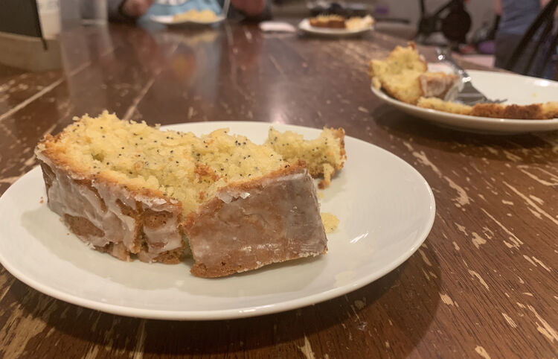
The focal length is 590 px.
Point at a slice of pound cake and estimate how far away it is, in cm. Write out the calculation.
Location: (180, 197)
Edges: (42, 167), (323, 228)
Size in the image = √((323 - 42)² + (228 - 167)²) = 288 px
True size ≈ 13.0 cm
Depth = focal length × true size / size in the image = 590 × 13.0 / 288 = 26.6 cm
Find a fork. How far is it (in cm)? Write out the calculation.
Location: (464, 84)
Edges: (436, 48), (478, 103)
Size in the image = √((478 - 436)² + (103 - 48)²) = 69 px
True size ≈ 5.8 cm
Depth = focal length × true size / size in the image = 590 × 5.8 / 69 = 49.6 cm
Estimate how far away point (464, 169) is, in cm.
38.5
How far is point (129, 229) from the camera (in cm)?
26.1
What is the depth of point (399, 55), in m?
0.518
